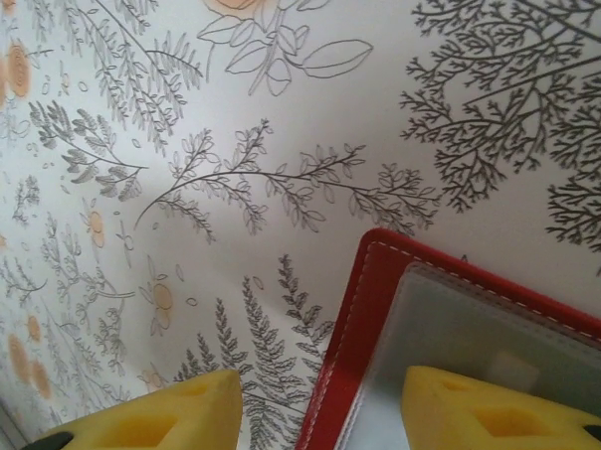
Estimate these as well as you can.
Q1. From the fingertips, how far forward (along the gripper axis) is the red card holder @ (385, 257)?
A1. The red card holder @ (385, 257): 1.6 cm.

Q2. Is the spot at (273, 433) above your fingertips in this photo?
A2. No.

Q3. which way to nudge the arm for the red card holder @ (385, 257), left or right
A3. Hmm, right.

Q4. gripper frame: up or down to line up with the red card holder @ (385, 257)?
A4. The gripper should go up.

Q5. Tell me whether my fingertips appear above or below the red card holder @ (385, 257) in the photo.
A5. The fingertips appear below the red card holder @ (385, 257) in the photo.

